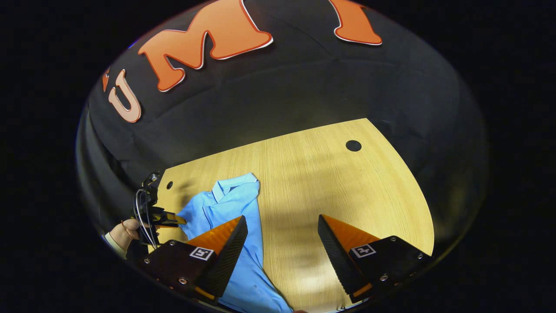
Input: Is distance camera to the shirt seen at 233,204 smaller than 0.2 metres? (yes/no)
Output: no
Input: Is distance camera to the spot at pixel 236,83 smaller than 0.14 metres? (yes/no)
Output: no
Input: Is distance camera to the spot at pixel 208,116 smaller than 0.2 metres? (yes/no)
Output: no
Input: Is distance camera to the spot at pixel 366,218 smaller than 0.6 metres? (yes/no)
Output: yes
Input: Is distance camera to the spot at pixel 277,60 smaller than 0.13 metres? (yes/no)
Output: no
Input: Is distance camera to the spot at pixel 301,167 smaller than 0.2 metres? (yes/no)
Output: no
